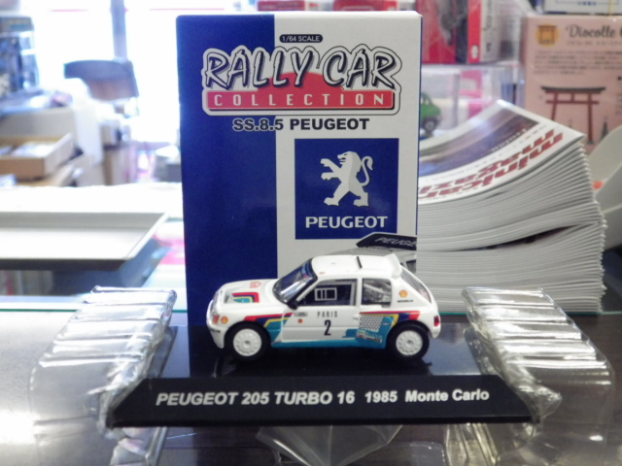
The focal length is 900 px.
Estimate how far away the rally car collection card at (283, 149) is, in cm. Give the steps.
Endpoints: (202, 15), (202, 325)
Real span ~ 9.5 cm
Span in pixels = 325 - 15 = 310 px
Distance from the camera = focal length * real span / span in pixels = 900 * 9.5 / 310 = 27.6 cm
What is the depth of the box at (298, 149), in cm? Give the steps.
Endpoints: (202, 15), (202, 324)
Real span ~ 9.4 cm
Span in pixels = 324 - 15 = 309 px
Distance from the camera = focal length * real span / span in pixels = 900 * 9.4 / 309 = 27.4 cm
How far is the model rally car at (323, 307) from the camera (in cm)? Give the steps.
Endpoints: (207, 307), (438, 309)
Real span ~ 6.0 cm
Span in pixels = sqrt((438 - 207)**2 + (309 - 307)**2) = 231 px
Distance from the camera = focal length * real span / span in pixels = 900 * 6.0 / 231 = 23.4 cm
